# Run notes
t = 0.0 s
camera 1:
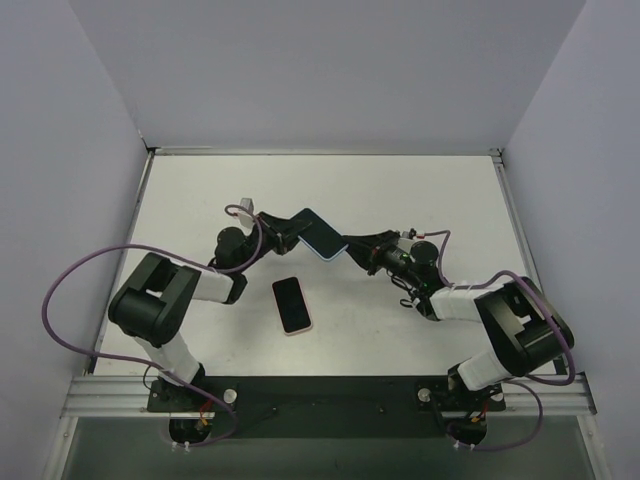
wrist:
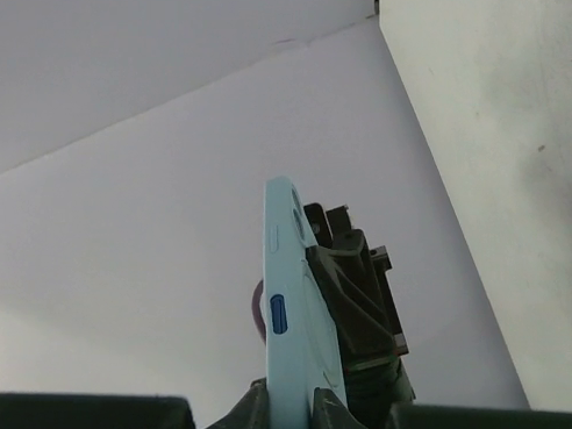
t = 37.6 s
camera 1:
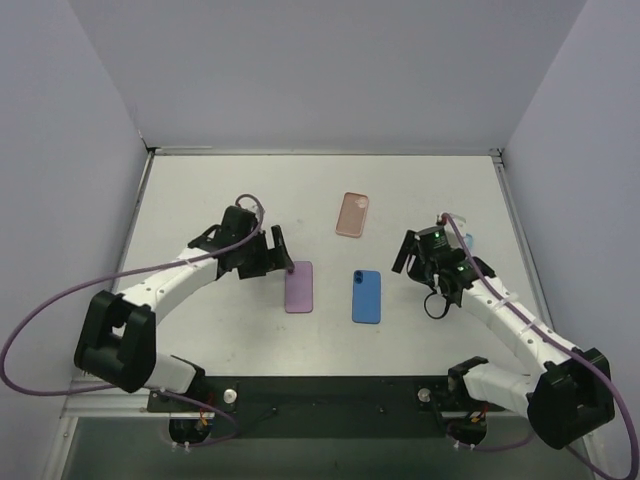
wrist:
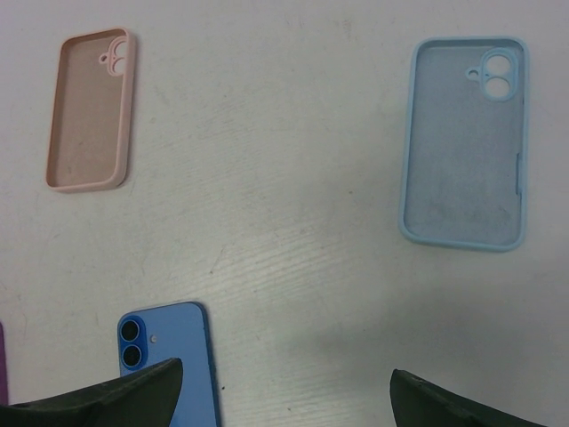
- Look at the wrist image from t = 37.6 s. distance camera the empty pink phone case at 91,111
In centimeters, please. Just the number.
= 27.1
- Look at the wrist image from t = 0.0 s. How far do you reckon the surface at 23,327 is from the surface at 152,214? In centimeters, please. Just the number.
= 31.0
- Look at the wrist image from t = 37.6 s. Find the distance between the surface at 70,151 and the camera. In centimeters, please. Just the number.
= 27.5
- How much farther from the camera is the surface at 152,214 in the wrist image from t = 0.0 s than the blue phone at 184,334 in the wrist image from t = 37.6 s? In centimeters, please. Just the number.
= 54.5
